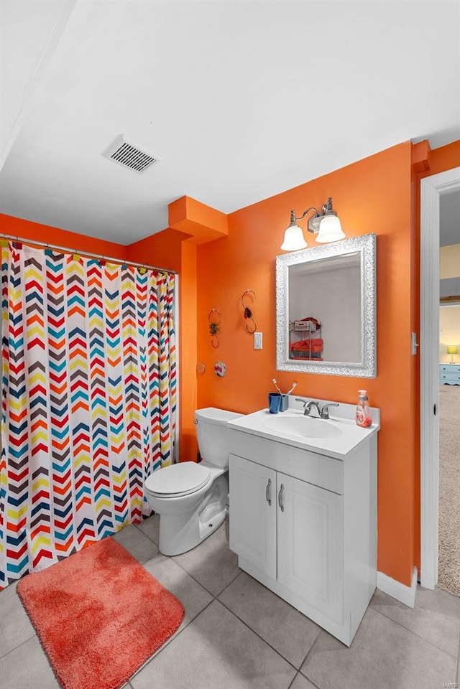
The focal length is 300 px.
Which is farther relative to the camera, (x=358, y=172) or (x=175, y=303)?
(x=175, y=303)

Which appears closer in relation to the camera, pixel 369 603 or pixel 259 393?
pixel 369 603

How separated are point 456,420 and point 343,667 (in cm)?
421

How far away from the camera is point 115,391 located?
7.03 feet

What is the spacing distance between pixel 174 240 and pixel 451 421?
448 cm

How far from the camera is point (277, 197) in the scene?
6.70 ft

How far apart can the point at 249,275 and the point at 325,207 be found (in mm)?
736

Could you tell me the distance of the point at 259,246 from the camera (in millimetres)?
2150

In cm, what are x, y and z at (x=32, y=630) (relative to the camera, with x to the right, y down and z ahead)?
(-91, 131, 137)

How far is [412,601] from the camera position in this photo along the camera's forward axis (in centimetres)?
148

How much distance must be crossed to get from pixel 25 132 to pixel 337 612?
2.59 m

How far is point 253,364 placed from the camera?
221 centimetres

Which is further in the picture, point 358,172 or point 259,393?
point 259,393

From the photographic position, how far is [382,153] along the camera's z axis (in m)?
1.58

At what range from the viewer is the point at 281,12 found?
0.92 metres

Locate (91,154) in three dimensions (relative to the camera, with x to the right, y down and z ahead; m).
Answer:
(-0.74, -1.01, 1.59)

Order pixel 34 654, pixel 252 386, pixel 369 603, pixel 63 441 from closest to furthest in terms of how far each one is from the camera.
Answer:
pixel 34 654 < pixel 369 603 < pixel 63 441 < pixel 252 386

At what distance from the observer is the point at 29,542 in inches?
68.4

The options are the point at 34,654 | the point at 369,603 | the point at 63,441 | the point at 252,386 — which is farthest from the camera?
the point at 252,386

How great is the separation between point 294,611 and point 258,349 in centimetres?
146

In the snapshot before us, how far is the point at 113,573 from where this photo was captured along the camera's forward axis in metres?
1.70

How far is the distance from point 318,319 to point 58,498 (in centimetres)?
197

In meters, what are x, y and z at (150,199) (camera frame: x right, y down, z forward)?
(-0.56, -1.03, 2.12)
